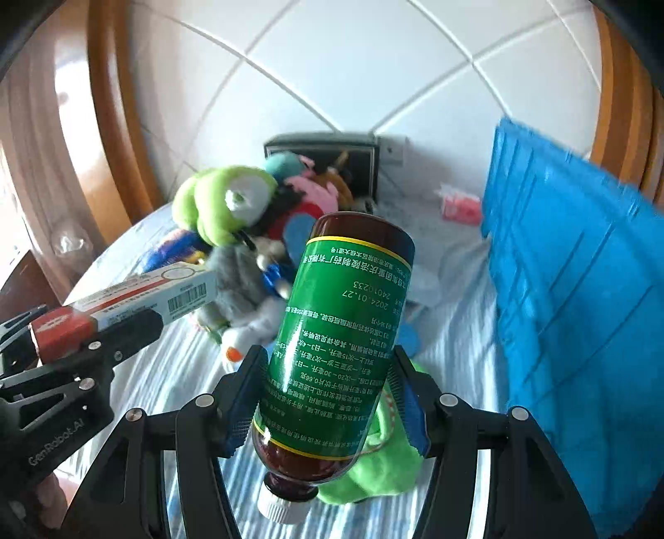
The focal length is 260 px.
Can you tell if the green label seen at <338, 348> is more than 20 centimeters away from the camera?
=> nope
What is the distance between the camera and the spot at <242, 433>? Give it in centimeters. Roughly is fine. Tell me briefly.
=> It's roughly 8 centimeters from the lens.
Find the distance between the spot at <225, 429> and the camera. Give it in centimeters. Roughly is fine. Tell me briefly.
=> Roughly 7 centimeters.
